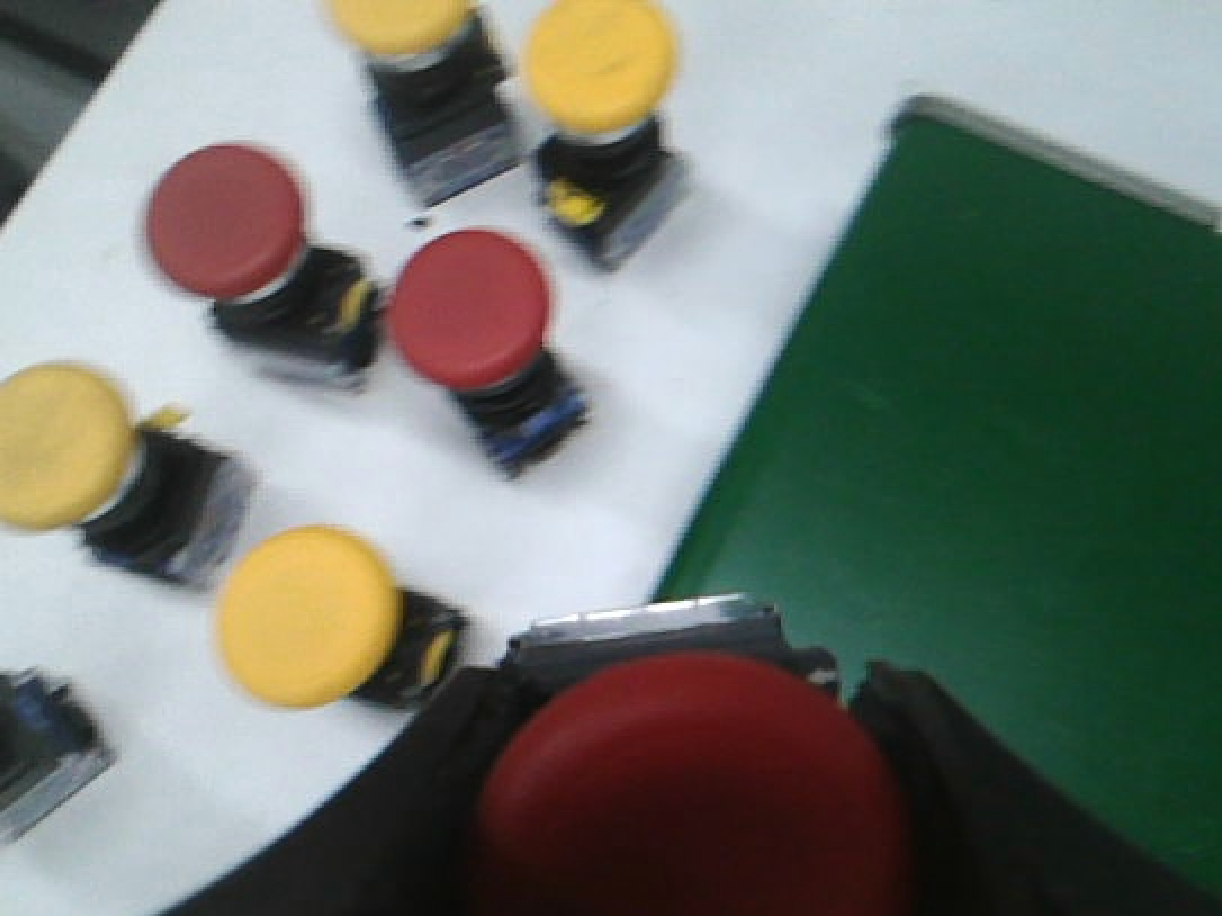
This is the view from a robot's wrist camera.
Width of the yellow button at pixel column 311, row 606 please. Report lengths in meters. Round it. 0.04 m.
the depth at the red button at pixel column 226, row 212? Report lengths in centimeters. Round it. 26 cm.
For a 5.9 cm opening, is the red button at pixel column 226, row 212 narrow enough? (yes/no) Yes.
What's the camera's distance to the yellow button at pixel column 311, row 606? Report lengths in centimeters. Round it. 23 cm.
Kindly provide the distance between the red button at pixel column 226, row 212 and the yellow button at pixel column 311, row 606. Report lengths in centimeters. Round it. 10 cm.
